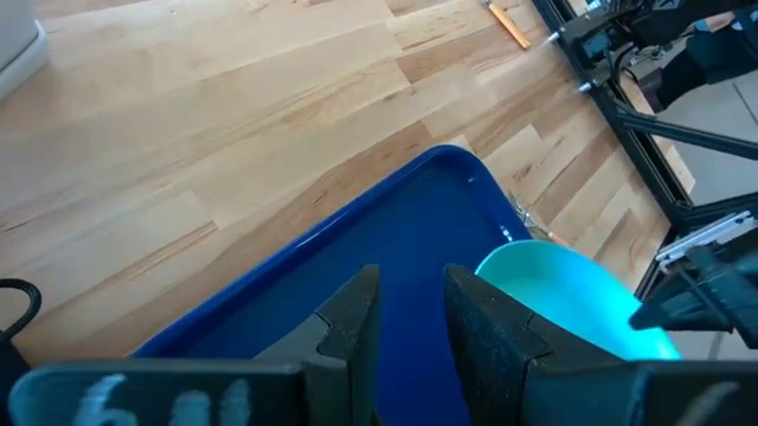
[request] Does the tray at pixel <430, 220> appear on the left or right relative to the tool tip?
[reply] right
[request] How much reach is still needed along the approach axis to get level with the tray at pixel <430, 220>? No need to be exact.
[reply] approximately 33 cm
